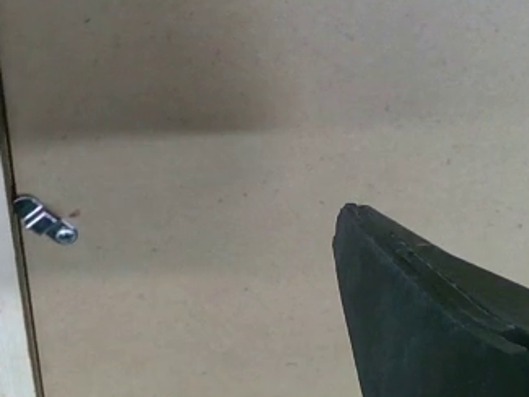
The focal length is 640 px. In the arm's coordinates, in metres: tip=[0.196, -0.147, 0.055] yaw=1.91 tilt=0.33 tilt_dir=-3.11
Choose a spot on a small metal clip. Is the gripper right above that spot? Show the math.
Small metal clip: pixel (44, 218)
Where the gripper would land: (149, 124)
Error right in the image ≈ -0.034 m
Error up in the image ≈ -0.031 m
Image right, in the arm's axes = (cos(yaw), sin(yaw)) = (cos(1.91), sin(1.91)) = (-0.333, 0.943)
Image up, in the arm's axes = (-sin(yaw), cos(yaw)) = (-0.943, -0.333)
Move = error right × image right + error up × image up = -0.034 × (-0.333, 0.943) + (-0.031) × (-0.943, -0.333) = (0.041, -0.022) m
New position = tip + move = (0.196, -0.147) + (0.041, -0.022) = (0.237, -0.169) m
Distance to move = √(0.041² + (-0.022)²) = 0.047 m
Lined up (within 0.02 m)? 0.047 ≥ 0.02, so no
